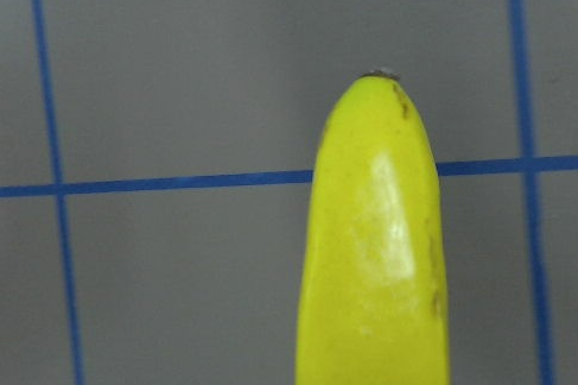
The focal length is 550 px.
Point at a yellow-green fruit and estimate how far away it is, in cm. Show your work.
Location: (373, 378)
Edge pixels: (304, 272), (444, 272)
Size in pixels = 444 - 304 = 140 px
Actual size ≈ 3.4 cm
Distance = focal length × actual size / size in pixels = 550 × 3.4 / 140 = 13.4 cm
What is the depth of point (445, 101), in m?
0.39
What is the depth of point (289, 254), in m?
0.43
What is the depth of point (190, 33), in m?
0.44
